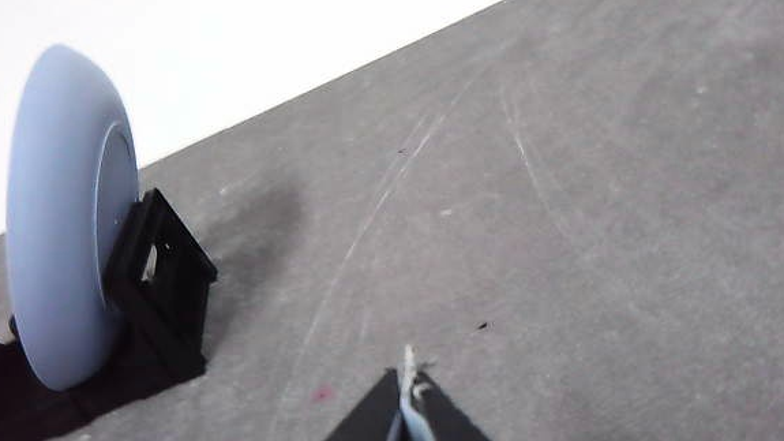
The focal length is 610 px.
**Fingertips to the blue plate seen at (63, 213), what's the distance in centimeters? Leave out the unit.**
23.0

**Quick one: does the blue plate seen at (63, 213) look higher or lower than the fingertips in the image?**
higher

